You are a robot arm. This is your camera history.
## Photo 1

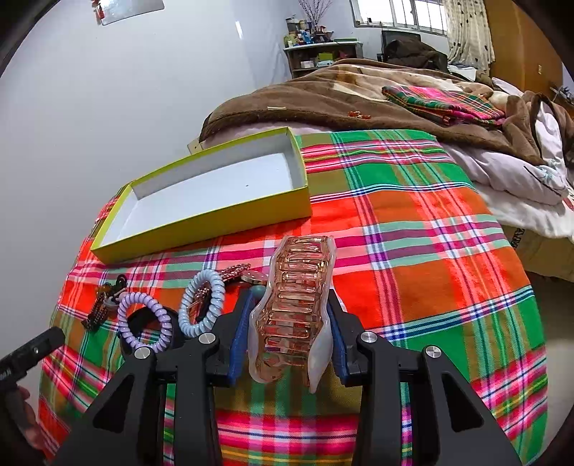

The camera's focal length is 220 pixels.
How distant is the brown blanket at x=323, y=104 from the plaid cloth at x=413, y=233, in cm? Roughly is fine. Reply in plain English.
I'd say 42 cm.

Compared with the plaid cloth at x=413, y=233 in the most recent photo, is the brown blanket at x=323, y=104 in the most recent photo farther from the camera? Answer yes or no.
Yes

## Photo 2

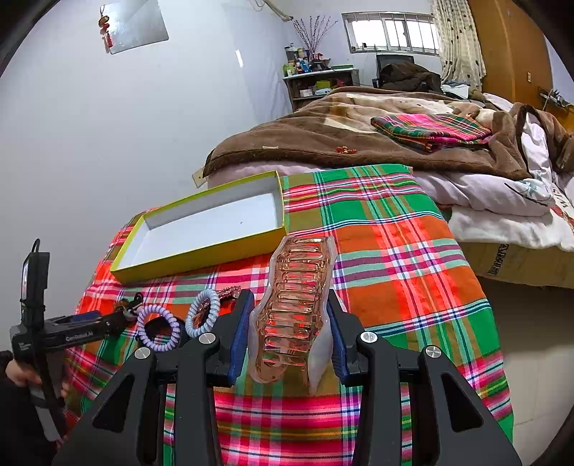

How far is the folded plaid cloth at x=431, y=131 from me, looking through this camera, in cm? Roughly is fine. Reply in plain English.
Depth: 43 cm.

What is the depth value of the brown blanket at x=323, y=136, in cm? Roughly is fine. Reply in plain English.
It's about 54 cm away.

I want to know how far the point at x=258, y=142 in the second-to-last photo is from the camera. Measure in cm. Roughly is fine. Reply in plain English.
The camera is 28 cm from the point at x=258, y=142 in the second-to-last photo.

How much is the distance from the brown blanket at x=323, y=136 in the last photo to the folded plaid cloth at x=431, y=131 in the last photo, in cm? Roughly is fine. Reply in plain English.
About 30 cm, straight-line.

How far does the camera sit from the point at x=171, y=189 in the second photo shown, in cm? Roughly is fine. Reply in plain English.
Roughly 105 cm from the viewpoint.

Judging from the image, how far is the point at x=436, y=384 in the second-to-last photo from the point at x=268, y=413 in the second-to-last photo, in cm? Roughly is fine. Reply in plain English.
Roughly 10 cm.

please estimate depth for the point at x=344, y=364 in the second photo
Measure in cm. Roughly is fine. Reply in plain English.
Maybe 6 cm.

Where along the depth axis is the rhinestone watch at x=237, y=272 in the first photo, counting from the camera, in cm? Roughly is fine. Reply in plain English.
The rhinestone watch at x=237, y=272 in the first photo sits about 17 cm away.

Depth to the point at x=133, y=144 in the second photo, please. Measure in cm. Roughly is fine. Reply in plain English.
I'd say 79 cm.

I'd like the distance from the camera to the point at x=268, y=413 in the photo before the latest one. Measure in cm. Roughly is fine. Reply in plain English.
Roughly 10 cm from the viewpoint.

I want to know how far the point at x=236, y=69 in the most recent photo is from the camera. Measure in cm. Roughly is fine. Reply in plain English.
126 cm from the camera.

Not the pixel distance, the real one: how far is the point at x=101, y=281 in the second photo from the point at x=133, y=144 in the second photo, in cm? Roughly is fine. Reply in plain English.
It comes to 82 cm.

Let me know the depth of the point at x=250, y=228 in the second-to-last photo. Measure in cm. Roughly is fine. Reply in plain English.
About 20 cm from the camera.

